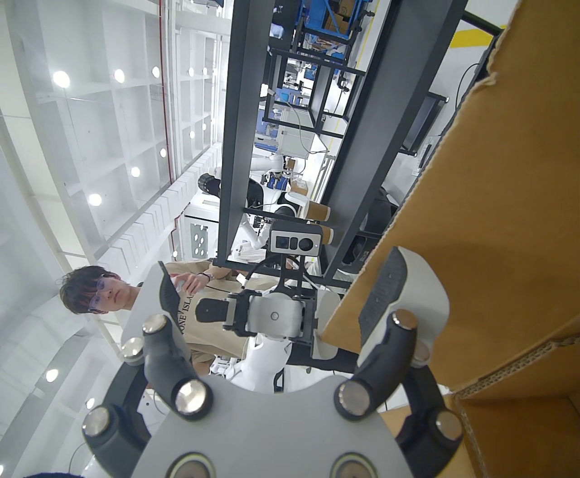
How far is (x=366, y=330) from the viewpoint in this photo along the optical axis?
0.083 metres

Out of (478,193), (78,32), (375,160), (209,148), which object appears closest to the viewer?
(478,193)

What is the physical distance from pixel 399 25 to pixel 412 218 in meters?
0.634

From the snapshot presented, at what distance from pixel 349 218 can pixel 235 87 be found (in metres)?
0.389

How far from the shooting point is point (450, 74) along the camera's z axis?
3.546 feet

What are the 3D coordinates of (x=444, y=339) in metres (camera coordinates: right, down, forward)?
(0.101, 0.063, 0.135)

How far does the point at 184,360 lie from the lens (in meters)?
0.068

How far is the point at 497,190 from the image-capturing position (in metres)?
0.082

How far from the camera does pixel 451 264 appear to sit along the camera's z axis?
10.1 centimetres

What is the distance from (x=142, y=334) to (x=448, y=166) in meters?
0.134

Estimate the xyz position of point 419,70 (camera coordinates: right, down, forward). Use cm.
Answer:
(23.3, -29.3, 35.5)

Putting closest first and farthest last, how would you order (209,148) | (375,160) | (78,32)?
(375,160) → (78,32) → (209,148)

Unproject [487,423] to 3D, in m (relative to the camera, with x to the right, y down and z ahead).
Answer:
(0.153, 0.139, 0.150)

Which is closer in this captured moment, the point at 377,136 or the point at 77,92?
the point at 377,136

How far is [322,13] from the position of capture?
6.345 ft

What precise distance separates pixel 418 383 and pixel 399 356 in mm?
22

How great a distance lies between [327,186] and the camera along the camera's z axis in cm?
78.7

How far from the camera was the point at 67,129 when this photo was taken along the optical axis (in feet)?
9.836

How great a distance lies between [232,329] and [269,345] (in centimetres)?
18.0

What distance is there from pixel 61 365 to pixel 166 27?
6.139m

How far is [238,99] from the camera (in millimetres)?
389

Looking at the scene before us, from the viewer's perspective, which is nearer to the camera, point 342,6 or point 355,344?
point 355,344

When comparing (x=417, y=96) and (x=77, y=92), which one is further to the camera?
(x=77, y=92)
